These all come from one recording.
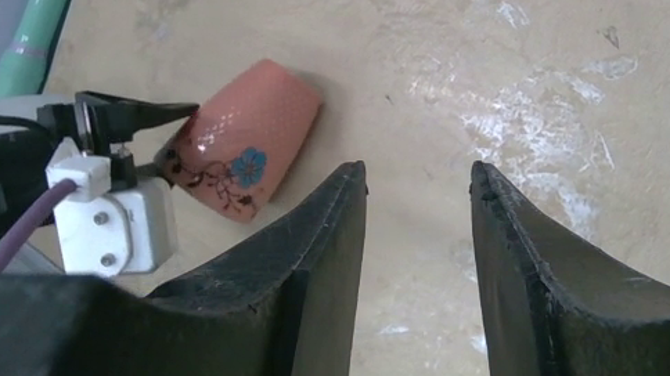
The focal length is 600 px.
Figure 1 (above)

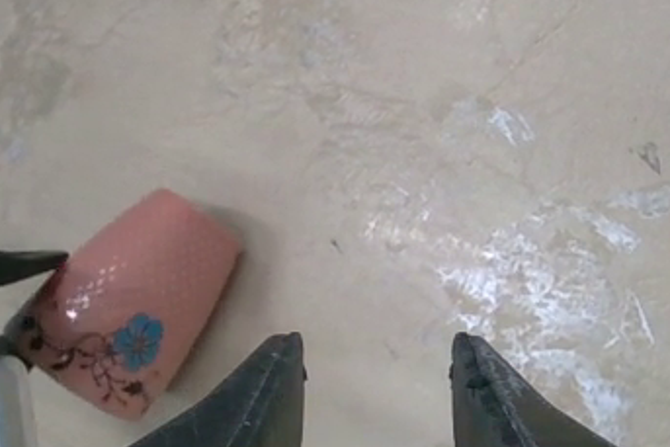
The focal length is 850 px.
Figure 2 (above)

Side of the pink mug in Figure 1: left.
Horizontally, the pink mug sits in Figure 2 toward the left.
